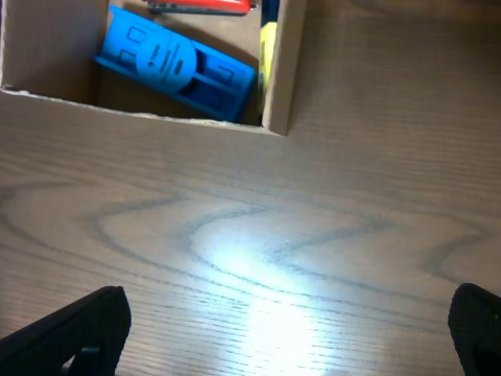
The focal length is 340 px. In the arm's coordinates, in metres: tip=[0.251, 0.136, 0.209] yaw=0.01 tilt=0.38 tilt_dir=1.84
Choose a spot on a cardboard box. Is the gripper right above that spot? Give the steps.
Cardboard box: at (54, 29)
Spot straight below the gripper: (312, 209)
Offset right in the picture ≈ -0.200 m
Offset up in the picture ≈ 0.146 m
Picture right, in the arm's axes = (cos(yaw), sin(yaw)) = (cos(0.01), sin(0.01)) = (1.000, 0.010)
Picture up, in the arm's axes = (-sin(yaw), cos(yaw)) = (-0.010, 1.000)
Move = offset right * picture right + offset up * picture up = -0.200 * (1.000, 0.010) + 0.146 * (-0.010, 1.000) = (-0.201, 0.144) m
New position = tip + move = (0.251, 0.136) + (-0.201, 0.144) = (0.050, 0.280) m
Length of the move = sqrt((-0.201)^2 + 0.144^2) = 0.247 m
Lined up (within 0.02 m)? 0.247 >= 0.02, so no
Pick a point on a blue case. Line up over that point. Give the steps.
Blue case: at (208, 79)
Spot straight below the gripper: (312, 209)
Offset right in the picture ≈ -0.089 m
Offset up in the picture ≈ 0.114 m
Picture right, in the arm's axes = (cos(yaw), sin(yaw)) = (cos(0.01), sin(0.01)) = (1.000, 0.010)
Picture up, in the arm's axes = (-sin(yaw), cos(yaw)) = (-0.010, 1.000)
Move = offset right * picture right + offset up * picture up = -0.089 * (1.000, 0.010) + 0.114 * (-0.010, 1.000) = (-0.090, 0.113) m
New position = tip + move = (0.251, 0.136) + (-0.090, 0.113) = (0.161, 0.249) m
Length of the move = sqrt((-0.090)^2 + 0.113^2) = 0.144 m
Already lined up (within 0.02 m)? 0.144 >= 0.02, so no
